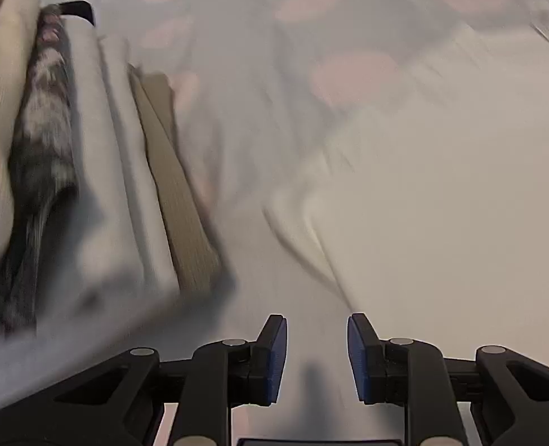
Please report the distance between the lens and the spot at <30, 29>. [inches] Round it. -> 9
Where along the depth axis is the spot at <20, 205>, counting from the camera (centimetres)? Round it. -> 14
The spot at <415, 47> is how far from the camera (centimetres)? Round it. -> 32
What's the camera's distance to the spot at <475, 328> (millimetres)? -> 190
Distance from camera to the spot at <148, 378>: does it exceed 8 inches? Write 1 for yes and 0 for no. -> 0
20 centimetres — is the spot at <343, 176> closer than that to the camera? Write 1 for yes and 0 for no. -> 0
